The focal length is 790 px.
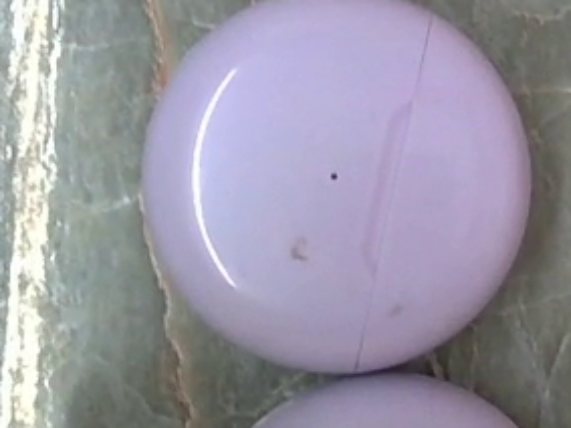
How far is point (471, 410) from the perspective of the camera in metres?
0.10

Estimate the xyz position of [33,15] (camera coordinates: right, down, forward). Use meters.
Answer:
(-0.035, -0.028, 0.120)

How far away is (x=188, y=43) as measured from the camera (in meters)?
0.12

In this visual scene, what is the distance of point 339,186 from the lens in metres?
0.10

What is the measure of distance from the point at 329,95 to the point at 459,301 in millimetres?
30

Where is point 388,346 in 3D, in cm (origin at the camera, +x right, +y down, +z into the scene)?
(1.3, 1.7, 9.9)

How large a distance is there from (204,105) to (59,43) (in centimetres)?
3.3

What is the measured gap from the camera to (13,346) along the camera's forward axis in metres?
0.12

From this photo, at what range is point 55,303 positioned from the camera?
119 millimetres

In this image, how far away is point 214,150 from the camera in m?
0.10

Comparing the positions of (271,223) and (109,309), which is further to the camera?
(109,309)

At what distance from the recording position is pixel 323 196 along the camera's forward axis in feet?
0.32

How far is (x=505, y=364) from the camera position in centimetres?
11.2

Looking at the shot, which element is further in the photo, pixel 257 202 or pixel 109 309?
pixel 109 309

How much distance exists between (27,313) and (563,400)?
7.8cm

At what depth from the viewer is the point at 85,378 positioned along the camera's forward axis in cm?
11.8

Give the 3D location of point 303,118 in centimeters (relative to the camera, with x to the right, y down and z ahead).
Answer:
(0.2, -1.2, 9.7)

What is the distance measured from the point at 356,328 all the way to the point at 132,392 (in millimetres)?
38
